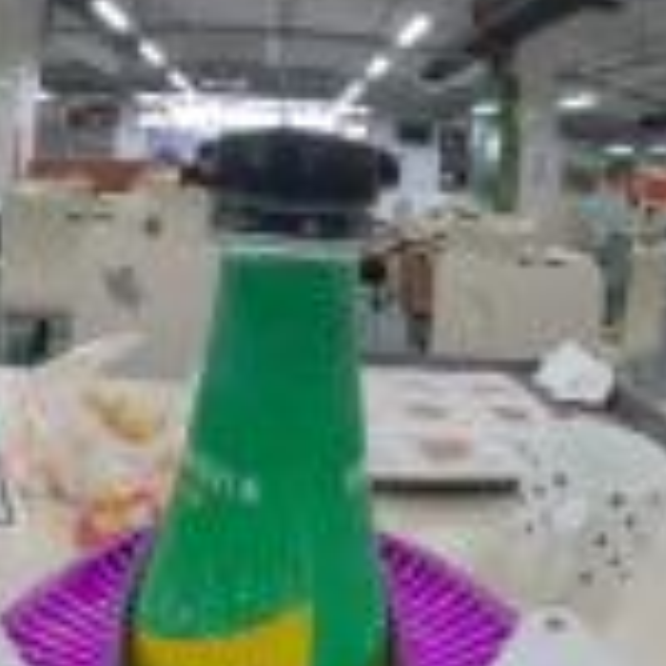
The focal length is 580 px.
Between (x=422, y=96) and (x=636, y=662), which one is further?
(x=422, y=96)

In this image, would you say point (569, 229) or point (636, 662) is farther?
point (569, 229)

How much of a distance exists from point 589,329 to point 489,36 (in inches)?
262.68

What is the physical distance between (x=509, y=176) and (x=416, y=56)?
221.3cm

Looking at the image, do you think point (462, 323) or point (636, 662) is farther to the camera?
point (462, 323)

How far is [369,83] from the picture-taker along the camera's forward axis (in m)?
7.353

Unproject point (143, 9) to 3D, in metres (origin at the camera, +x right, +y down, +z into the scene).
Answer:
(-2.243, -3.998, 6.105)

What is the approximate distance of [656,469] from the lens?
0.962ft

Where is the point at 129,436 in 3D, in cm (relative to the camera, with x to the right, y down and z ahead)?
(-13.7, 7.1, 37.5)

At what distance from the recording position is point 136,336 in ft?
1.319

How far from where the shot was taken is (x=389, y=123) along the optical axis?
7.447 m

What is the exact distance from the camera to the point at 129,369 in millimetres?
775

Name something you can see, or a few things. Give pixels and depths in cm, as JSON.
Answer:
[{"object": "white cup", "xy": [602, 502], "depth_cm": 25.7}]

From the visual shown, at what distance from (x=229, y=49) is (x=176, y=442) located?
305.10 inches

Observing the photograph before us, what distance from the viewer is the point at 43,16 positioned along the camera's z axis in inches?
231.63

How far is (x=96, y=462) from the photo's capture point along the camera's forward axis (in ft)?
1.073

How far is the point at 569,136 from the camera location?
24.055ft

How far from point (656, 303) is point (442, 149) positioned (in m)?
5.974
